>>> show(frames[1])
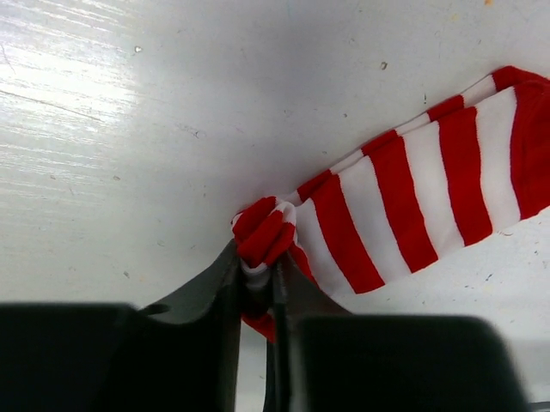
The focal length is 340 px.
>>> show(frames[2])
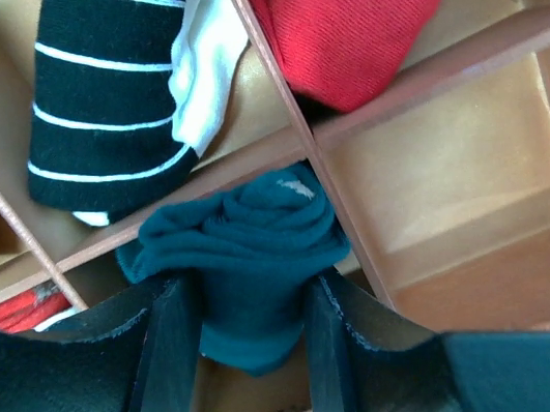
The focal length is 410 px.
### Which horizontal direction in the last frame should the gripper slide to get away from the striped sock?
right

